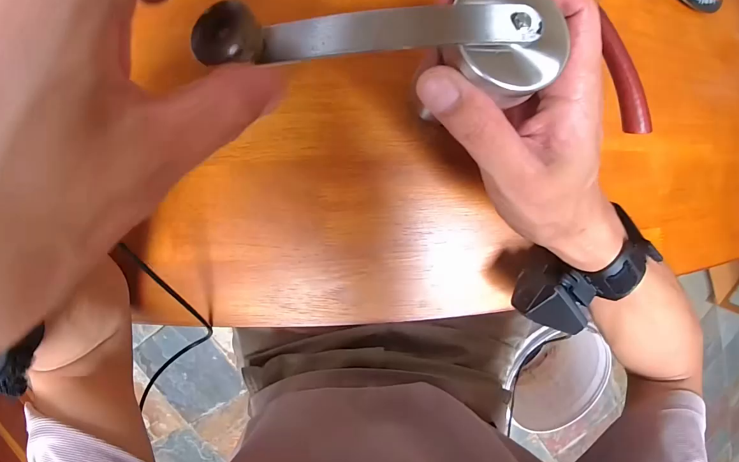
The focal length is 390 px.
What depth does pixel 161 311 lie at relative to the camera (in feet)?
0.88

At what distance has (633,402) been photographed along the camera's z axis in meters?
0.26

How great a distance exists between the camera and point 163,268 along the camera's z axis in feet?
0.83

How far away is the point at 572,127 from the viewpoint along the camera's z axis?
144 mm

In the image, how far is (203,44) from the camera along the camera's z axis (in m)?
0.11

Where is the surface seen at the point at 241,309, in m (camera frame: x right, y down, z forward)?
(-0.091, 0.057, 0.266)

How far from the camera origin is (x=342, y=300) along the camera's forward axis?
0.27m

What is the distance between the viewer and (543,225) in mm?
175

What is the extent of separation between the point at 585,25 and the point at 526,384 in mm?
1042

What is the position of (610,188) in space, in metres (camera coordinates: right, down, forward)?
(0.194, -0.031, 0.272)

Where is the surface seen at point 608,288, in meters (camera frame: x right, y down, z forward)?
(0.147, 0.038, 0.208)

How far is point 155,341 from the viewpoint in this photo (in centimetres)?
103.2

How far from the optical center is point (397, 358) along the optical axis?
450mm
